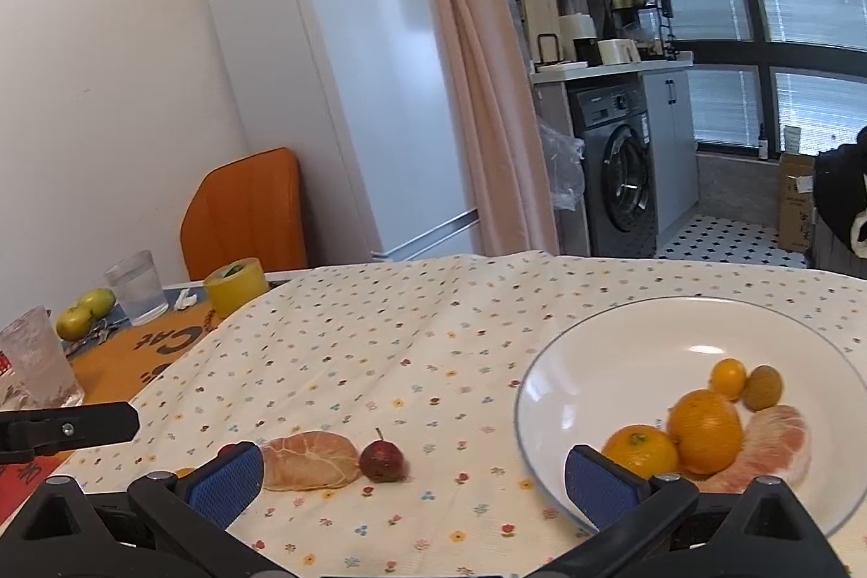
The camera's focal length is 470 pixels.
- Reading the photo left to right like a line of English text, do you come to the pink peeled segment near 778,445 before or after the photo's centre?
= after
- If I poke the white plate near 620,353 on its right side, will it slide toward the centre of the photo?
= yes
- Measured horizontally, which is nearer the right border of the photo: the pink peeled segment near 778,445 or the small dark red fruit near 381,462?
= the pink peeled segment
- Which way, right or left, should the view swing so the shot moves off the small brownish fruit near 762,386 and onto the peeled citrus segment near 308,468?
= left
